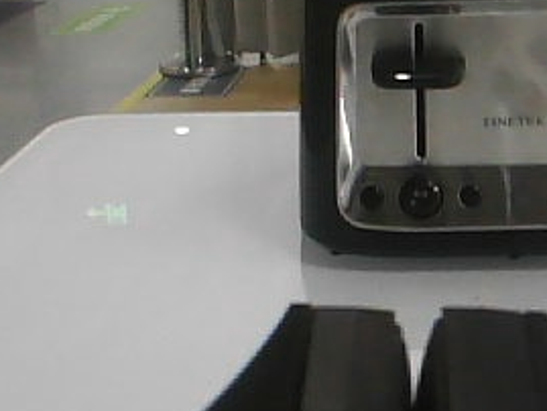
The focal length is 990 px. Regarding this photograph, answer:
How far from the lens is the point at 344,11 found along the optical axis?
0.559 meters

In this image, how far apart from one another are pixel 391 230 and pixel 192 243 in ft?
0.476

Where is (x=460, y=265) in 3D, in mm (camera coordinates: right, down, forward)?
(114, 37, 605)

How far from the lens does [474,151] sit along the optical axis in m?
0.580

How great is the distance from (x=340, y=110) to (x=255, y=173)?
0.212m

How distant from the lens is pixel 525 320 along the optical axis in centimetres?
11.0

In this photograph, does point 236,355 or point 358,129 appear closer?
point 236,355

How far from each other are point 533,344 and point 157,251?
0.568 metres

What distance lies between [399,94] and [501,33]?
0.068m

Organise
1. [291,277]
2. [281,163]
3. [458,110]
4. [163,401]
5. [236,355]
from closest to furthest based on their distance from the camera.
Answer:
[163,401]
[236,355]
[458,110]
[291,277]
[281,163]

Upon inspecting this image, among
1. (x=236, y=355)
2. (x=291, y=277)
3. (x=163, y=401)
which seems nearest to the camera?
(x=163, y=401)

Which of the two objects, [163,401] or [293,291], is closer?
[163,401]

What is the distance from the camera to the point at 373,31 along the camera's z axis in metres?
0.561

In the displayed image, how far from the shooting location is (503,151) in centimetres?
57.7

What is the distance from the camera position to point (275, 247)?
0.652 m

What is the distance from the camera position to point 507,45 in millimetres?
553

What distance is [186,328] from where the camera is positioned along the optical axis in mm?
562

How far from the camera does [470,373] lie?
0.328 feet

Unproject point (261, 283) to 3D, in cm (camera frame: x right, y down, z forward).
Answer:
(-0.7, 4.6, 60.4)

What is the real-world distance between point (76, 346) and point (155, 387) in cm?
6.5

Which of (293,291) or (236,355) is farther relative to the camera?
(293,291)

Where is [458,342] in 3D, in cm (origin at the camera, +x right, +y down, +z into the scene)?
(2.0, 1.5, 10.6)

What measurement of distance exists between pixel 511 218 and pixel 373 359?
1.615ft
